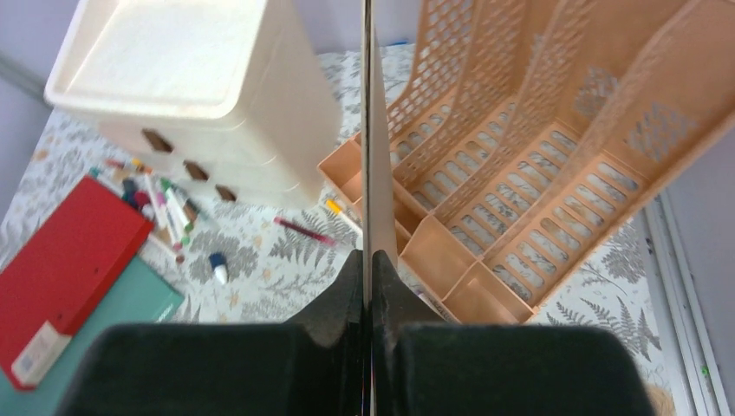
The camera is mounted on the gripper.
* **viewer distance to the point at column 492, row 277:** 16.9 inches
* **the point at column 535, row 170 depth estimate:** 21.6 inches
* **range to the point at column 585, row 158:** 18.6 inches
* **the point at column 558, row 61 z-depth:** 16.3 inches
